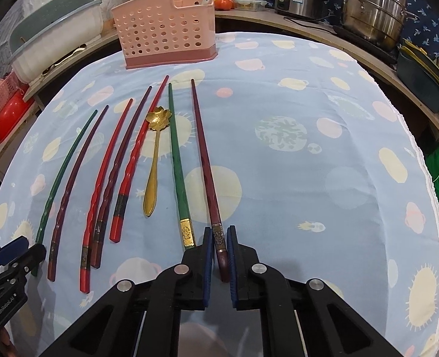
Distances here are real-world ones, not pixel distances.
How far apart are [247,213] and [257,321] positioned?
0.251 feet

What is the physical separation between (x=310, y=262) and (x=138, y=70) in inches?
14.75

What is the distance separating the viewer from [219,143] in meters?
0.169

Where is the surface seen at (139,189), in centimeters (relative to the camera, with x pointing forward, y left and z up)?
(14.9, 6.8, -0.9)

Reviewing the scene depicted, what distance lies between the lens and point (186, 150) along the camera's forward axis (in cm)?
16.7

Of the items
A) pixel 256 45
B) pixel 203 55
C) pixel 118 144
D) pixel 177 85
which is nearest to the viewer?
pixel 118 144

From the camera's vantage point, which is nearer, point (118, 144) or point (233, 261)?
point (233, 261)

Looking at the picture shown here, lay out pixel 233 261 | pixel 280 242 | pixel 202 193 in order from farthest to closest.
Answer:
pixel 202 193 → pixel 280 242 → pixel 233 261

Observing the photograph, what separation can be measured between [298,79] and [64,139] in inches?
13.82

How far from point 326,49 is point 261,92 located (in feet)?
0.920

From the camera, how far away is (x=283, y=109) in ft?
0.616

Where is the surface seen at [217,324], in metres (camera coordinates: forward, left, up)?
(0.090, 0.001, -0.091)

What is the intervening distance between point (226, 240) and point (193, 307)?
2.43 inches

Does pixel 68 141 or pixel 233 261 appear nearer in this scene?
pixel 233 261

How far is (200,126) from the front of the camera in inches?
7.17

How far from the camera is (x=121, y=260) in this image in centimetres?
11.6

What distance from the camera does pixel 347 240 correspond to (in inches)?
4.25

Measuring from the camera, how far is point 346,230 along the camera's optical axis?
0.112 meters

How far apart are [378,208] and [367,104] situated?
0.575 feet

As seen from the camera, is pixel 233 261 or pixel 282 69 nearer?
pixel 233 261

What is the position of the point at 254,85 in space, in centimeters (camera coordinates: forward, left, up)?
(21.4, -4.4, 11.9)

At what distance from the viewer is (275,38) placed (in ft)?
1.034

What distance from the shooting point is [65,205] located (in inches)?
5.61
